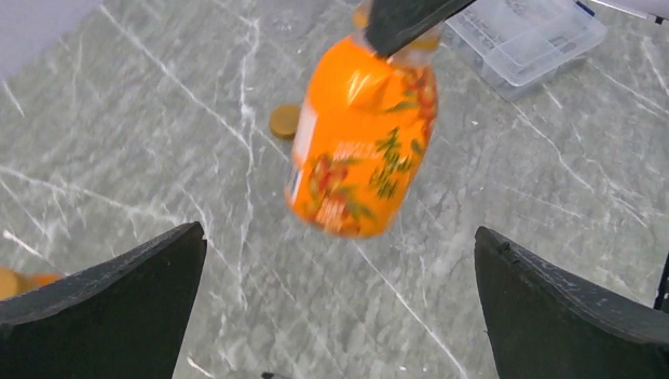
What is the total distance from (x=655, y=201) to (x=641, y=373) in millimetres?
462

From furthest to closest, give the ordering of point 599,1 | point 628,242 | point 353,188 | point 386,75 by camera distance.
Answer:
point 599,1 → point 628,242 → point 353,188 → point 386,75

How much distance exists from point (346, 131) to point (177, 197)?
0.306 m

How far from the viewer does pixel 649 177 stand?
44.6 centimetres

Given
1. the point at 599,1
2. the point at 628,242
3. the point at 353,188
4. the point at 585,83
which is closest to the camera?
the point at 353,188

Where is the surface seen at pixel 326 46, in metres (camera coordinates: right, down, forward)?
(-0.009, -0.170, 0.553)

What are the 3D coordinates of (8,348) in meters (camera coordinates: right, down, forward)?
(-0.048, 0.023, 0.071)

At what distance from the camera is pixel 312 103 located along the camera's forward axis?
0.690ft

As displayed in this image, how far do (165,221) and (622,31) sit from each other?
56.6 centimetres

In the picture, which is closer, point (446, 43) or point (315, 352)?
point (315, 352)

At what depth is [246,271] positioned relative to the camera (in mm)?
421

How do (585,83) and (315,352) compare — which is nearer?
(315,352)

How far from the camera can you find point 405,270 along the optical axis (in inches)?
16.27

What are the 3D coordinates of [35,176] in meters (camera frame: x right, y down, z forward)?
(-0.302, -0.013, 0.482)

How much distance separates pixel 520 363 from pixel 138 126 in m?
0.487

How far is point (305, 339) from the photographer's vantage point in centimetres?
38.9

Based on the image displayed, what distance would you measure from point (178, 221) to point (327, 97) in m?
0.294

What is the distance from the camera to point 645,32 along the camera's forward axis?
0.544 m

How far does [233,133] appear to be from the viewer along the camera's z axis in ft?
1.630

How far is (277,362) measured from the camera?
0.382 metres

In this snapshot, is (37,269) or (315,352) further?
(37,269)

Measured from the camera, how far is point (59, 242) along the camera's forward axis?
0.445 m

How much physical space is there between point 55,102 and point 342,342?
0.414 m
